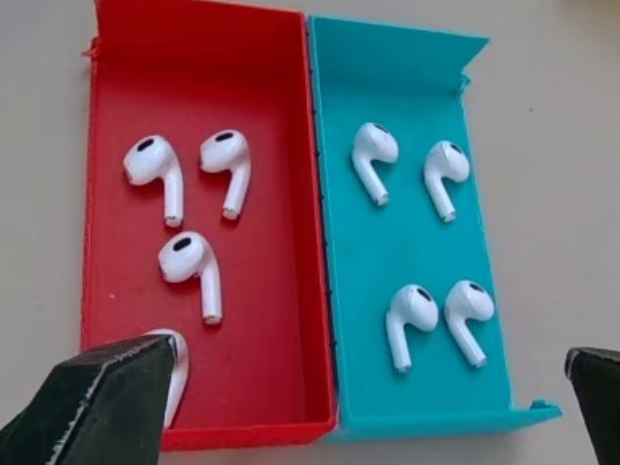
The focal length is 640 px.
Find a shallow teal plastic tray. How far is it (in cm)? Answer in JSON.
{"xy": [388, 75], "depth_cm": 25.6}
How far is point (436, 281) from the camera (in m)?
0.239
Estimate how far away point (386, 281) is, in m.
0.234
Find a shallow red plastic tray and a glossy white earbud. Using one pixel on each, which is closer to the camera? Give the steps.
Shallow red plastic tray: at (186, 70), depth ~ 23.8 cm
Glossy white earbud: at (186, 257), depth ~ 20.5 cm
Compare the depths: 20.5 < 23.8
Closer to the camera: glossy white earbud
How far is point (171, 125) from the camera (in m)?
0.232
